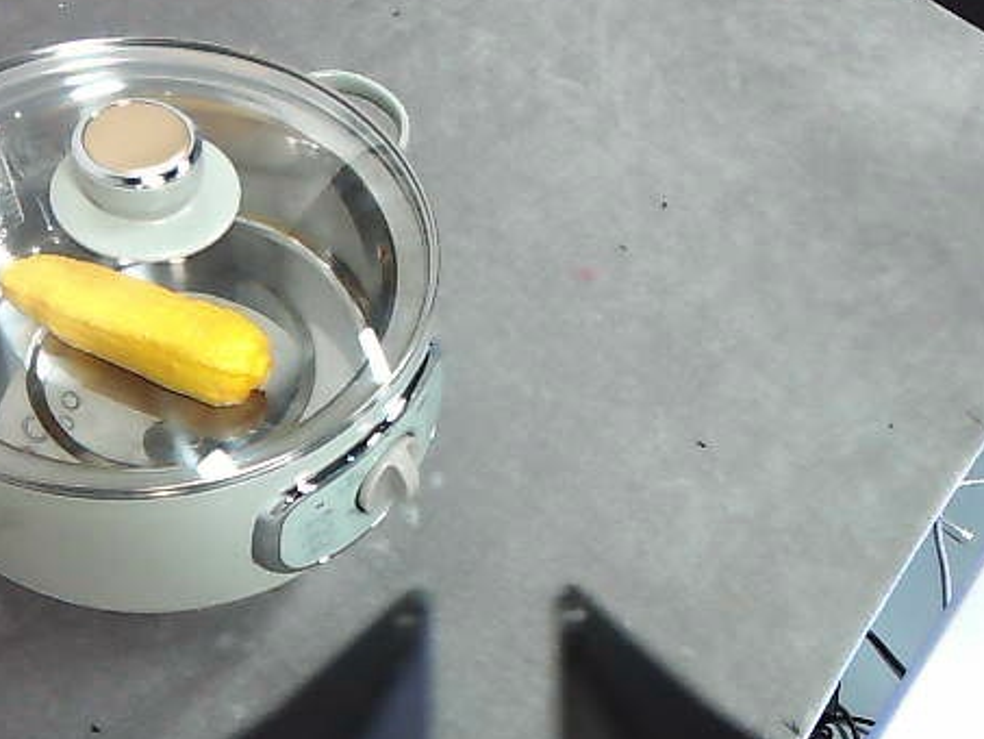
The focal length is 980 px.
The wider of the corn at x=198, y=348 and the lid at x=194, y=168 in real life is the lid.
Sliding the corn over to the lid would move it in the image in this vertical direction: up.
